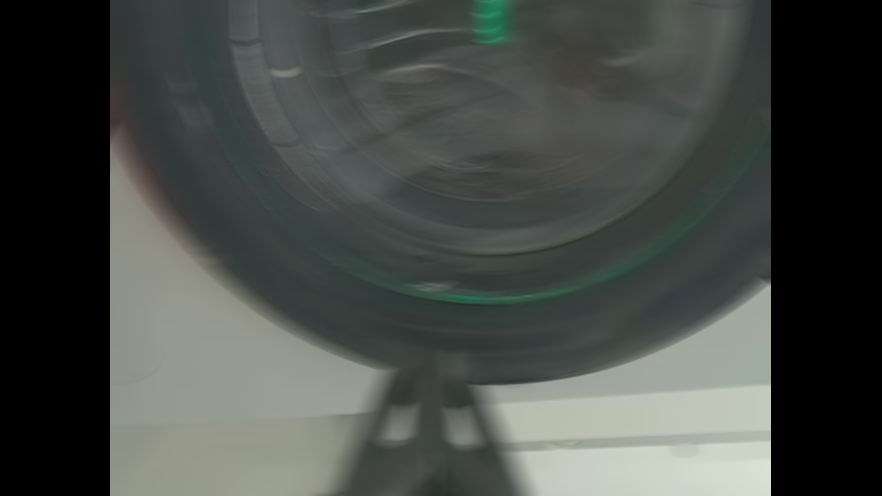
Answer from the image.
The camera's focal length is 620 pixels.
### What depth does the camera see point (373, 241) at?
0.409 m

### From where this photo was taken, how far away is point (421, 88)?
0.411 m

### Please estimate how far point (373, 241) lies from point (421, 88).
0.105 m

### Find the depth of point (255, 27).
0.380 m

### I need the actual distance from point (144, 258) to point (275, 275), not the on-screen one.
0.116 m

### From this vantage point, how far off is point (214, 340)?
0.486 m

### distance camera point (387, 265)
0.409 m

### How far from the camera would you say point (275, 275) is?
0.404 m

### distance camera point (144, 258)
0.449 m

